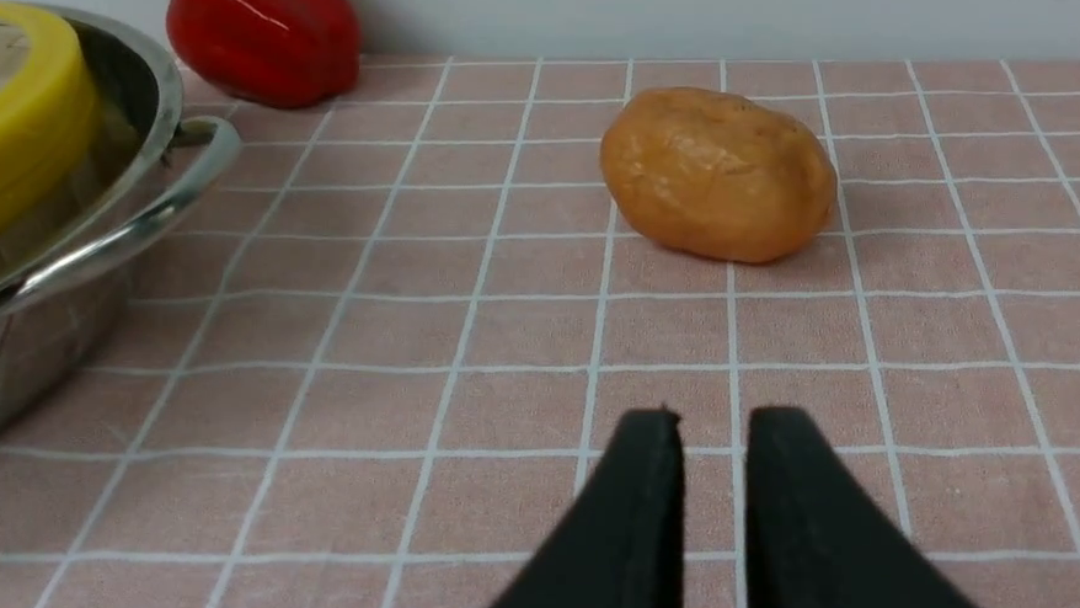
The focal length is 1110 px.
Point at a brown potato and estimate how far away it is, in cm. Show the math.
Position in the image: (717, 170)
Edges: (600, 144), (833, 205)
Apparent size = √((833 − 600)² + (205 − 144)²) = 241 px
Real size ≈ 8.4 cm
Depth = focal length × real size / apparent size = 1110 × 8.4 / 241 = 38.7 cm
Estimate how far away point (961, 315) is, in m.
0.377
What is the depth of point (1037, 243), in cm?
41.2
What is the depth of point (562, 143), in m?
0.477
